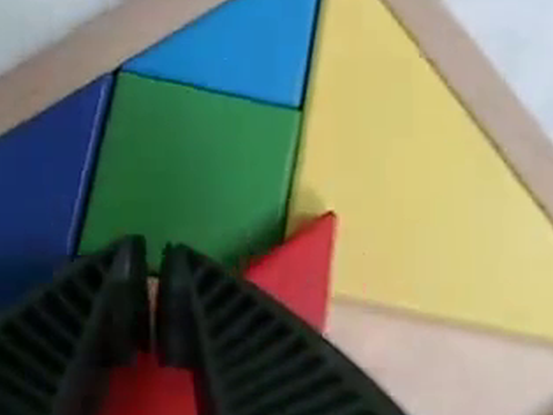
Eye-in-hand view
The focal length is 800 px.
Operator: Say whether the large yellow triangle at column 430, row 196 is located less than 22 centimetres from the camera that shot this. True or false?
Robot: true
Operator: What is the distance between the camera and the square wooden tray at column 7, row 99? (in centimeters) No need to be exact. Digits only.
Robot: 15
Operator: What distance is the green square at column 192, row 169 from the camera at? (in centimeters) No need to be exact. Digits only.
Robot: 15
Operator: Distance to the spot at column 157, row 400 exceeds distance to the spot at column 198, row 320 by how much? (in centimeters) No need to be exact. Digits only.
Robot: 3
Operator: Ranking the spot at column 141, row 278 and the spot at column 442, row 27 by distance from the camera, which comes out farther?
Robot: spot at column 442, row 27
Operator: camera to the light blue triangle at column 245, row 37 distance pls
(in centimeters) No need to be exact. Digits only.
Robot: 16
Operator: Determine whether the spot at column 191, row 80 is located at a distance greater than 8 centimetres from the camera. True or false?
Robot: true
Operator: How far are the light blue triangle at column 245, row 37 and the square wooden tray at column 7, row 99 from each other? (in centimeters) No need to be exact. Digits only.
Robot: 5
